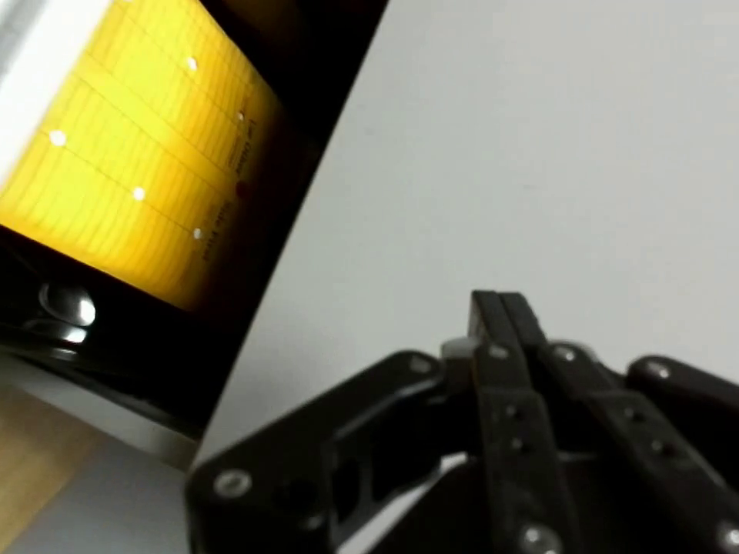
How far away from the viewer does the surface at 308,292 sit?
About 290 mm from the camera.
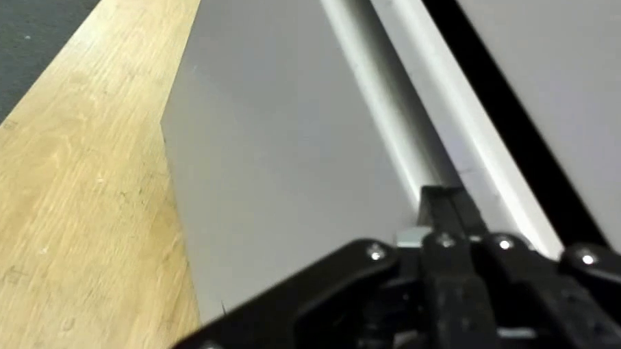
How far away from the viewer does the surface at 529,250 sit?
About 121 mm from the camera.
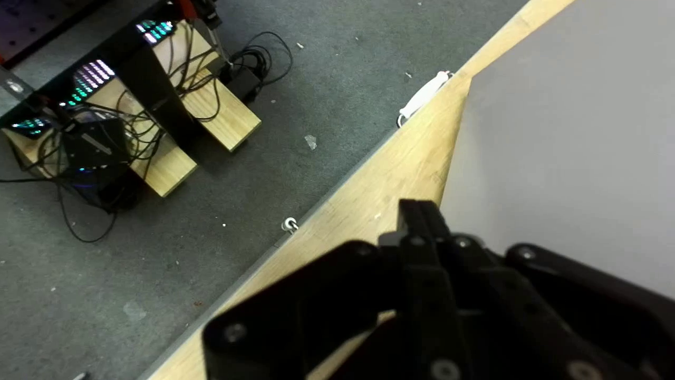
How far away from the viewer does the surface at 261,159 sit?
About 1413 mm from the camera.
